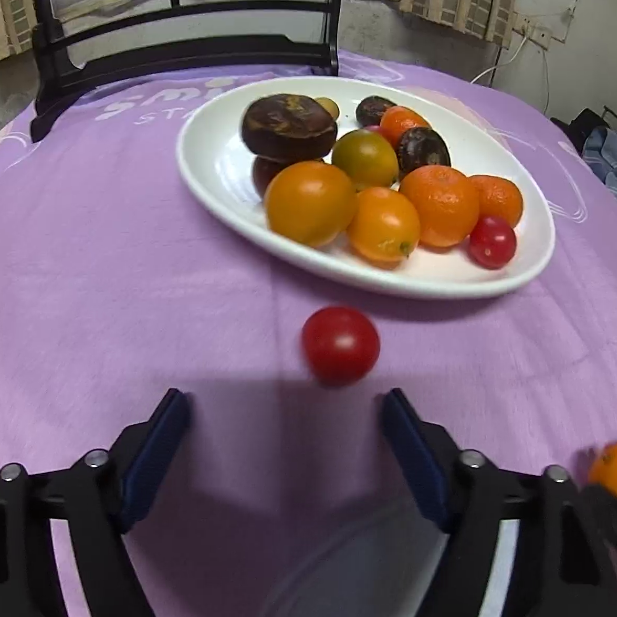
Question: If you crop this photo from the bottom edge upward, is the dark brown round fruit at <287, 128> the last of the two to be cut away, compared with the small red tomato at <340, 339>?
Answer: yes

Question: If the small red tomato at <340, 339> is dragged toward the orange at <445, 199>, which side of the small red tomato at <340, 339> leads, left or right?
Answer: right

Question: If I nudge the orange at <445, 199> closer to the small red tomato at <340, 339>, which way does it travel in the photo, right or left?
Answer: left

